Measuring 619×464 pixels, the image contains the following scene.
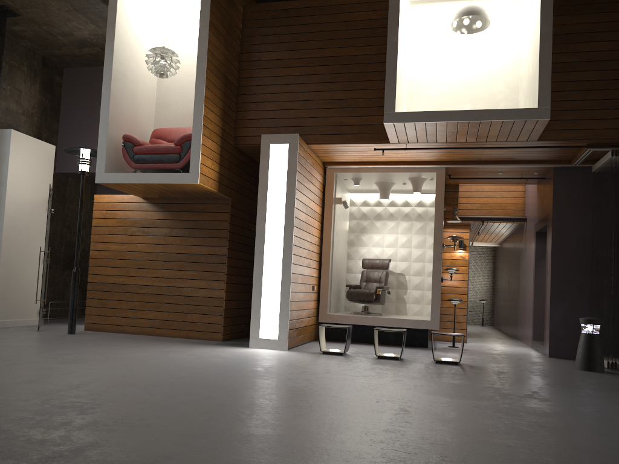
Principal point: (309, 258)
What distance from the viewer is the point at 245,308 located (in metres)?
9.14

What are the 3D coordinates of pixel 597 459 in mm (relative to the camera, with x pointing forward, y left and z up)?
(2994, -1611, -1123)

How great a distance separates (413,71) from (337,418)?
260 inches

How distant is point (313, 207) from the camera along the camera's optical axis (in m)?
8.67

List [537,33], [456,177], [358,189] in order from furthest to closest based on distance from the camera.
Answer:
[358,189] > [456,177] > [537,33]

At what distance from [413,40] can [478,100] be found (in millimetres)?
1460

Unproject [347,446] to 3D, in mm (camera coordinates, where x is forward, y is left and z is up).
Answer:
(2988, -214, -1050)

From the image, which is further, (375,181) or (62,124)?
(62,124)

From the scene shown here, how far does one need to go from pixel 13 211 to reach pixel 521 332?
32.6ft

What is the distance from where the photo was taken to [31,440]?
2799mm

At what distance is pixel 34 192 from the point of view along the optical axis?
9.19 m

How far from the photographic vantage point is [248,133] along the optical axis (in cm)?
837

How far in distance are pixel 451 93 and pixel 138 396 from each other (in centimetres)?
672

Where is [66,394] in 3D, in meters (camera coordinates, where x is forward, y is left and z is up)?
(3.94, 1.79, -1.00)

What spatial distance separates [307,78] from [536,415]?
5.98 m

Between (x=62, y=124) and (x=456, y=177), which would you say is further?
(x=62, y=124)

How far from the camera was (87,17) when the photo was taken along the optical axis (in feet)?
28.4

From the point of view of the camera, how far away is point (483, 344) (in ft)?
33.8

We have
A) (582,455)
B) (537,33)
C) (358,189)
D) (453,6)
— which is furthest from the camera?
(358,189)

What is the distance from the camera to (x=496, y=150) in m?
7.90

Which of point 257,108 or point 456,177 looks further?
point 456,177

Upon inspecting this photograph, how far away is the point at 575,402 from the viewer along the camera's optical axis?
4705 millimetres

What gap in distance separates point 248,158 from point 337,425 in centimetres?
635
